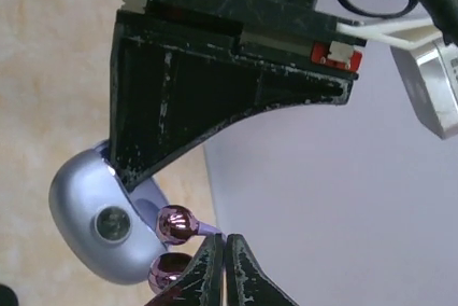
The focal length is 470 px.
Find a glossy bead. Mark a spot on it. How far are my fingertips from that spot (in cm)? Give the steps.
Where the fingertips would meet: pixel (225, 247), depth ≈ 14.9 cm
Glossy bead: pixel (175, 223), depth ≈ 15.4 cm
Forward = object depth - fingertip depth = 15.4 - 14.9 = 0.5 cm
Right of the fingertips ≈ -1.7 cm
Down from the fingertips ≈ -0.7 cm
Distance = √(forward² + right² + down²) = √(0.5² + (-1.7)² + (-0.7)²) = 1.9 cm
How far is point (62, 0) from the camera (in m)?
0.607
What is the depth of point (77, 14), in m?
0.622
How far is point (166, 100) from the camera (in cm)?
20.4
